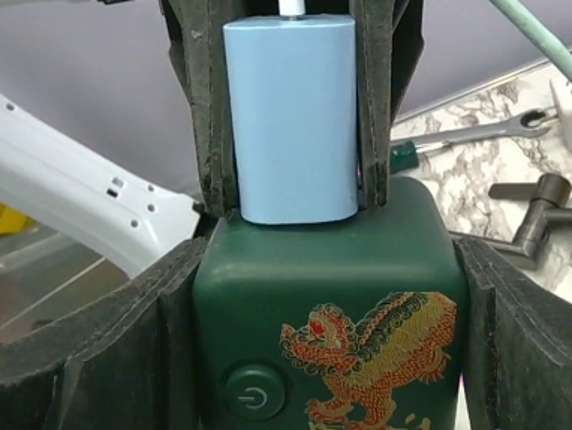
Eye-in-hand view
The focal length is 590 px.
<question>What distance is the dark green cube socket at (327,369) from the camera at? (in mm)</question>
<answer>118 millimeters.</answer>
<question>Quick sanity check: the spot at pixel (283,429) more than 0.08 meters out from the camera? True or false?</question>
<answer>True.</answer>
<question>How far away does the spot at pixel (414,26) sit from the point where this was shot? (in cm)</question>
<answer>17.9 centimeters.</answer>
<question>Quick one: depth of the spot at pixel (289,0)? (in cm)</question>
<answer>12.5 centimeters.</answer>
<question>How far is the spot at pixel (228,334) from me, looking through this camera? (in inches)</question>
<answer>4.6 inches.</answer>
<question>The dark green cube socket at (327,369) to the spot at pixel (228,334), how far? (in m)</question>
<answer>0.021 meters.</answer>
